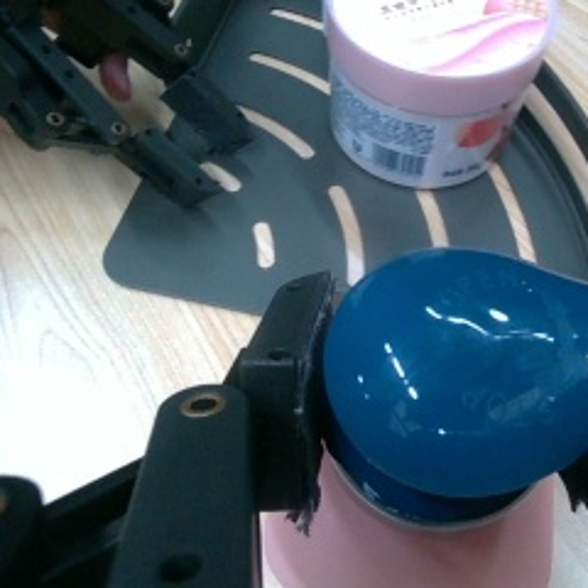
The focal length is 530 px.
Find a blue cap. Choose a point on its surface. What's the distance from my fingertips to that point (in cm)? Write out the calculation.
Where the fingertips would meet: at (418, 334), depth ≈ 11.2 cm
Blue cap: at (493, 368), depth ≈ 7.3 cm
Forward = object depth − fingertip depth = 7.3 − 11.2 = -3.9 cm
Right of the fingertips ≈ 0.7 cm
Down from the fingertips ≈ 0.2 cm
Straight-line distance = √(forward² + right² + down²) = √((-3.9)² + 0.7² + 0.2²) = 4.0 cm
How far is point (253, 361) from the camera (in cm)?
7.8
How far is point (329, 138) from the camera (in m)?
0.271
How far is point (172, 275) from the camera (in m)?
0.230
